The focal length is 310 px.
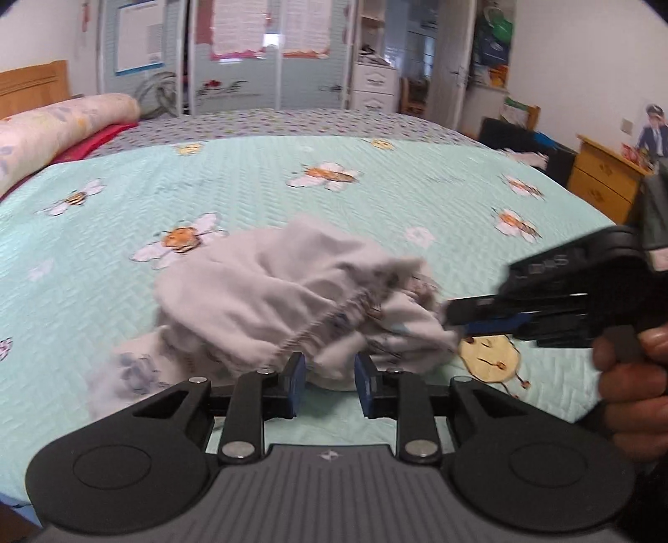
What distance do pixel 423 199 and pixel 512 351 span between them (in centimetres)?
35.9

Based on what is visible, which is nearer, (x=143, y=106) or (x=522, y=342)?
(x=522, y=342)

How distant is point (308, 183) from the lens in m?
0.555

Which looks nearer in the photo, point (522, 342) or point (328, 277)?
point (328, 277)

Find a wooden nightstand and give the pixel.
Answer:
(601, 184)

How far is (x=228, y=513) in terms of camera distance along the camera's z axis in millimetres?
44

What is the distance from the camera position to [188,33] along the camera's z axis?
1.581m

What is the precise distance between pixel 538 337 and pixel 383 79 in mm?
2650

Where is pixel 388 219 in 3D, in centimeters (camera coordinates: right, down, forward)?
(8.7, -9.6, 45.9)

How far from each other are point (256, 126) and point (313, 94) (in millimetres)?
1482

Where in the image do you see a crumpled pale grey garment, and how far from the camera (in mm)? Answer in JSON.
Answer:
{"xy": [272, 301], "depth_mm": 190}

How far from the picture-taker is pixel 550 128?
170.4 cm

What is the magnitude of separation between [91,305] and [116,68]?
2.560 metres

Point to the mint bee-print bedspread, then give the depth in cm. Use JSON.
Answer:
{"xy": [376, 201], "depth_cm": 51.0}

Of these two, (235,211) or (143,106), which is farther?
(143,106)

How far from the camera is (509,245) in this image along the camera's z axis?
0.434 meters

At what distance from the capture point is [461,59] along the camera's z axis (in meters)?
2.044

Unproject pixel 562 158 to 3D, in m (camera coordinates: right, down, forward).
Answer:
(1.210, -0.650, 1.192)

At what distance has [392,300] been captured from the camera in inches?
7.77

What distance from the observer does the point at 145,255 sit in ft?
1.127

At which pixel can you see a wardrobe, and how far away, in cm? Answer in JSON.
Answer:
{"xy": [251, 54], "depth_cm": 184.0}
